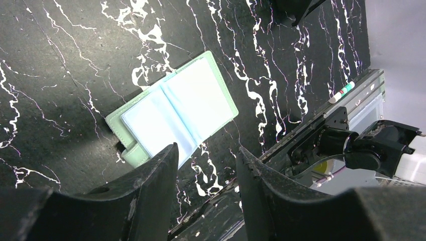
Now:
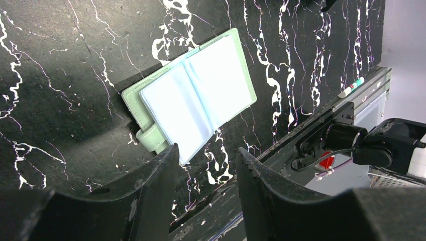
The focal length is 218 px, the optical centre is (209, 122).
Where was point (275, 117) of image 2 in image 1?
[260, 128]
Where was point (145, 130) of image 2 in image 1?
[129, 149]
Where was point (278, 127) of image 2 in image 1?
[265, 137]
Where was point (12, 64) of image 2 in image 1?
[11, 101]
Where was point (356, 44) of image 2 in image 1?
[340, 51]
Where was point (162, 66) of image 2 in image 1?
[142, 90]
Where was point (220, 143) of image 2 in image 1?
[206, 156]
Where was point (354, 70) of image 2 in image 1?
[341, 76]
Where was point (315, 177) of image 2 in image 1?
[313, 184]
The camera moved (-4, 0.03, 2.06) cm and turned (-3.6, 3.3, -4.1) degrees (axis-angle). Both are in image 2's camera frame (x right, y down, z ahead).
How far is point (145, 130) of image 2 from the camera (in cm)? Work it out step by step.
Match in image 1: (129, 149)
Lens distortion: small
Without the rotation = (129, 149) rotated by (3.6, -3.3, 4.1) degrees = (114, 129)
Shift in x = 114 - 145 = -31 px
Pixels from centre = 114 - 209 = -95 px
Depth = (focal length × move right - pixels from centre × move ahead) / shift = (218 × (-4) - (-95) × 2.06) / (-31) = (-872 - (-195.7)) / (-31) = -676.3 / (-31) = 21.8 cm
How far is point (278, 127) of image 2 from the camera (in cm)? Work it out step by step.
Match in image 1: (265, 137)
Lens distortion: small
Without the rotation = (265, 137) rotated by (3.6, -3.3, 4.1) degrees = (251, 127)
Shift in x = 251 - 278 = -27 px
Pixels from centre = 251 - 209 = 42 px
Depth = (focal length × move right - pixels from centre × move ahead) / shift = (218 × (-4) - 42 × 2.06) / (-27) = (-872 - 86.52) / (-27) = -958.52 / (-27) = 35.5 cm
